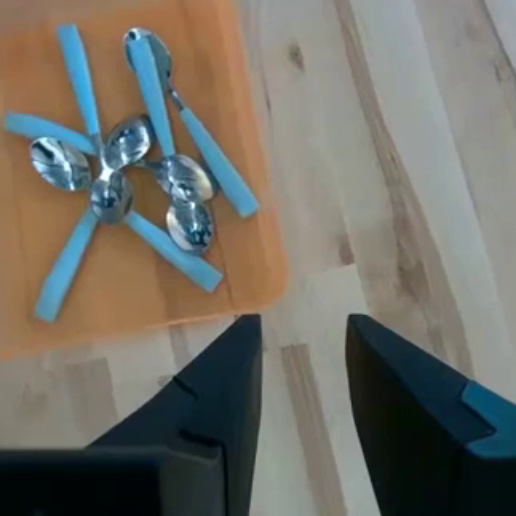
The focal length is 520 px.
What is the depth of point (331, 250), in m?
0.36
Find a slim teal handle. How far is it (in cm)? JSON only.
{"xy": [195, 267], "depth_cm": 34.5}
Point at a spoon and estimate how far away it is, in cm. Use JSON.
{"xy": [146, 48], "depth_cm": 36.2}
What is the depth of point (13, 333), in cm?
35.0
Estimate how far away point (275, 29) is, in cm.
38.0
